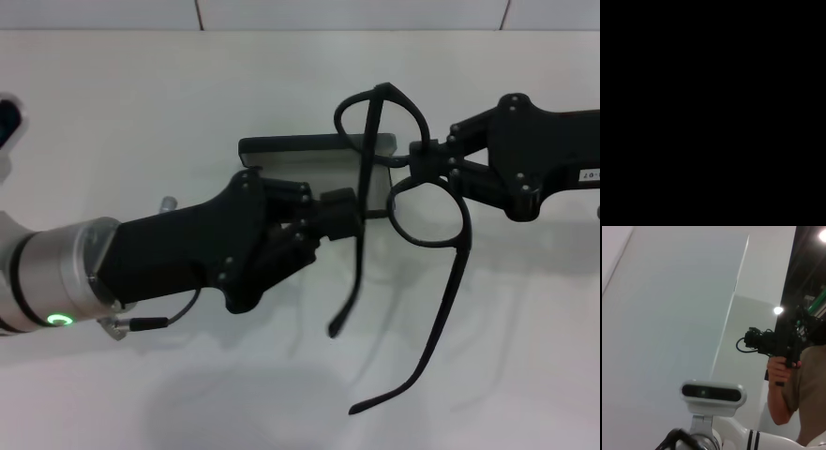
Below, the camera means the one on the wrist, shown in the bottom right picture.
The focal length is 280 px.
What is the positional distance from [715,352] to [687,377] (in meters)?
0.112

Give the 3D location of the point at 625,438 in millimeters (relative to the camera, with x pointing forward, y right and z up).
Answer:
(728, -225, -259)

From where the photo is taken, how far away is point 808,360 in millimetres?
1016

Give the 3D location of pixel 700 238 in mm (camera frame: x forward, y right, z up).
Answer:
(993, -46, 346)

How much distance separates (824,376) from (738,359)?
1007mm

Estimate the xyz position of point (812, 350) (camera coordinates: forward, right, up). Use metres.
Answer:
(1.034, 0.354, -0.046)

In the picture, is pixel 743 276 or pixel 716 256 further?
pixel 743 276

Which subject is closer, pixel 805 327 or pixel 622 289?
pixel 622 289

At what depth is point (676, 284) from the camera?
912mm

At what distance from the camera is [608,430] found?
0.732m

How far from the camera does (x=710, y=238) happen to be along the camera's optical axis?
0.997 m

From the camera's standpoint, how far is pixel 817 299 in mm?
3879

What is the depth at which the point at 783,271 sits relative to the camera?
7.182 feet

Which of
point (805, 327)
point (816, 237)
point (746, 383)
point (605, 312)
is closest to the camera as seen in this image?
point (605, 312)

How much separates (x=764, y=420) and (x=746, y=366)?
382mm

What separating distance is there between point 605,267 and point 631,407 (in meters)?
0.425

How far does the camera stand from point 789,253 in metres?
2.247

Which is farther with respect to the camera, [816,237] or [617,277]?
[816,237]

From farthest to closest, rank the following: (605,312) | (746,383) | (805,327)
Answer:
1. (746,383)
2. (805,327)
3. (605,312)

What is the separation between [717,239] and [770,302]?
3.834 ft

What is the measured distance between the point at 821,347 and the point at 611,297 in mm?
729

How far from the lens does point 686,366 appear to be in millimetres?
814

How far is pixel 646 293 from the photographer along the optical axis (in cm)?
88.8
